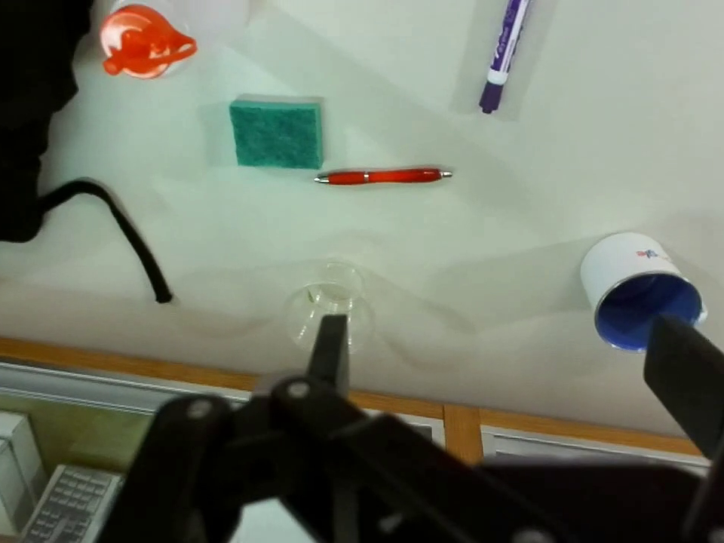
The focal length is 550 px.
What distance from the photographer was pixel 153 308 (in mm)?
677

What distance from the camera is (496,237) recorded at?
22.89 inches

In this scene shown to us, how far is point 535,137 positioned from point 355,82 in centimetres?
17.7

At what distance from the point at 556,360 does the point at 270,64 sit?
466mm

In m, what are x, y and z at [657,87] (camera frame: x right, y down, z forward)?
(0.264, -0.165, 0.482)

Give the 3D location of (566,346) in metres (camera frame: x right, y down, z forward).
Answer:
(0.245, 0.090, 0.651)

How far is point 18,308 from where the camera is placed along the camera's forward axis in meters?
0.701

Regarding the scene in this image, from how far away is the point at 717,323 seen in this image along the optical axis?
612mm

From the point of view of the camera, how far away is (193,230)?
2.010 ft

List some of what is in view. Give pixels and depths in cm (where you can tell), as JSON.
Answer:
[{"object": "red pen", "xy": [385, 177], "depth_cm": 54.6}, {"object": "white mug", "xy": [628, 283]}]

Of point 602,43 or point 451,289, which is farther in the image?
point 451,289

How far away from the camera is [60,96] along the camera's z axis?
1.663 ft

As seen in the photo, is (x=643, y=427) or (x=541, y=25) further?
(x=643, y=427)

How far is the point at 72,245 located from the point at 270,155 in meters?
0.272

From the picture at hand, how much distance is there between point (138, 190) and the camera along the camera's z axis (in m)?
0.593

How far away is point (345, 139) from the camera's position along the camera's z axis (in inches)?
21.26

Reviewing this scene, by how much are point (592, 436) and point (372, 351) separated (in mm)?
293

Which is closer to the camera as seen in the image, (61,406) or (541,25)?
(541,25)
